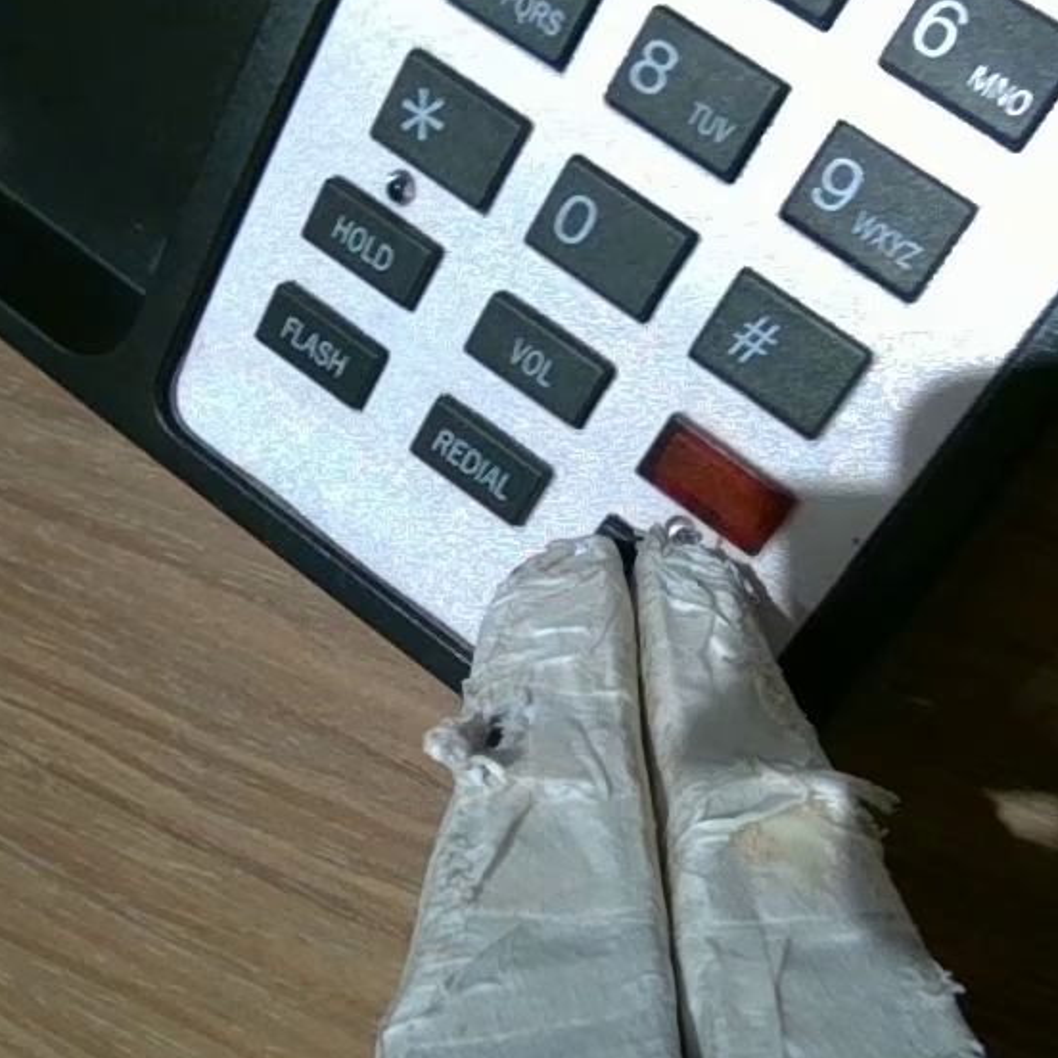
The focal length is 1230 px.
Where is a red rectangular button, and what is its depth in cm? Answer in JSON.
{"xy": [715, 485], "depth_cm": 11.9}
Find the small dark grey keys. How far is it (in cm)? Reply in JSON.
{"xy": [610, 248], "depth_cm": 11.7}
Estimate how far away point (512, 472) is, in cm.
12.6
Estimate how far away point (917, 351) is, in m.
0.11
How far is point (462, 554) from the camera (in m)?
0.13
